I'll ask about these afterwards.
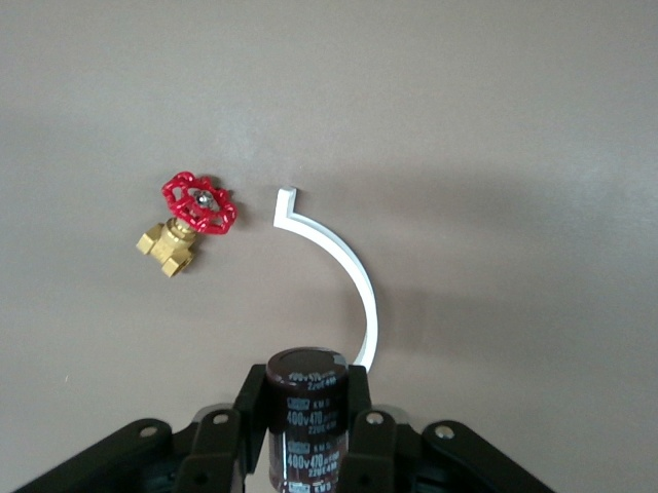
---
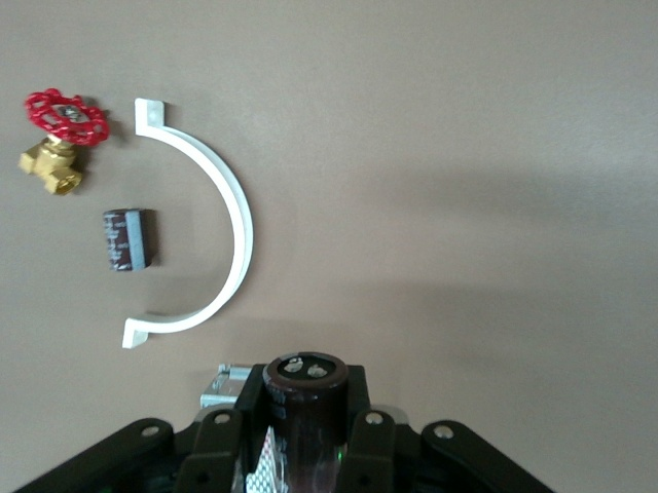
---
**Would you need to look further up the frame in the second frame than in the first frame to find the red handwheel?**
Yes

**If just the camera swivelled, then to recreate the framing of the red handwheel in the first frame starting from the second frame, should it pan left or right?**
Left

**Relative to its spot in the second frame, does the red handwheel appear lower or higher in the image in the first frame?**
Lower

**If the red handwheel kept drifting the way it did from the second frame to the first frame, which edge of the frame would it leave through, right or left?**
Right

